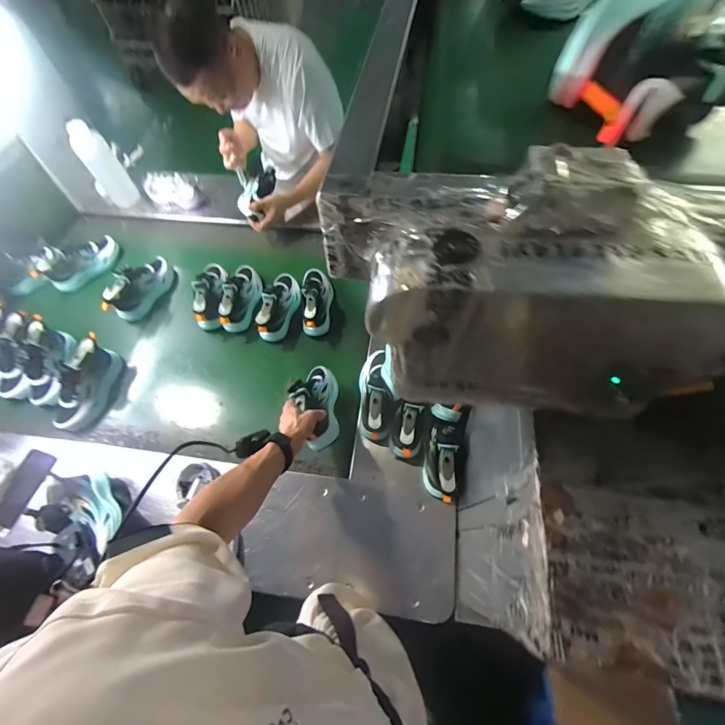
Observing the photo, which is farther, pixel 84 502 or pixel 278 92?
pixel 278 92

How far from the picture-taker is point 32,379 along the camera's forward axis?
91.1cm

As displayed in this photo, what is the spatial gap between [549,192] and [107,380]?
3.480ft

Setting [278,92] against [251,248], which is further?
[251,248]

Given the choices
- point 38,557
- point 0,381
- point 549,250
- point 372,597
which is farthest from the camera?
point 0,381

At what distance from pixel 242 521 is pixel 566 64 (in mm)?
611

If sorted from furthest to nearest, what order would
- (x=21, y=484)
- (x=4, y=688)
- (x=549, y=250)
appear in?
(x=21, y=484) → (x=549, y=250) → (x=4, y=688)

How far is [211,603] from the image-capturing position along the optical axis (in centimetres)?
26.4

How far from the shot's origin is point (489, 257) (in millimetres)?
249

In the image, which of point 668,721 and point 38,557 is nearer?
point 38,557

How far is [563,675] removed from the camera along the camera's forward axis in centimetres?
80.9

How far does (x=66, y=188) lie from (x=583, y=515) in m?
1.522

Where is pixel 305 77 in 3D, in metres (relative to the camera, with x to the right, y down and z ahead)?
(-0.157, -0.787, 0.965)

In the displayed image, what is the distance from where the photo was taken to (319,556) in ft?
2.397

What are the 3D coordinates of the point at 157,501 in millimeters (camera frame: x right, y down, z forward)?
(-468, 317, 798)

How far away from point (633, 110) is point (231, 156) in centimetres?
112.0

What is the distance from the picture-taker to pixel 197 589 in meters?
0.266

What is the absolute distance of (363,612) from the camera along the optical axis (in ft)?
1.832

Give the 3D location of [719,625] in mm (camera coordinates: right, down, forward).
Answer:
(338, 249, 331)

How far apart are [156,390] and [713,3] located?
45.33 inches

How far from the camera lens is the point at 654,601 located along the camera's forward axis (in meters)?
0.342

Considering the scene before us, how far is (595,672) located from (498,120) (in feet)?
3.650

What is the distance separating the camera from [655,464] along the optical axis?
39.1 centimetres
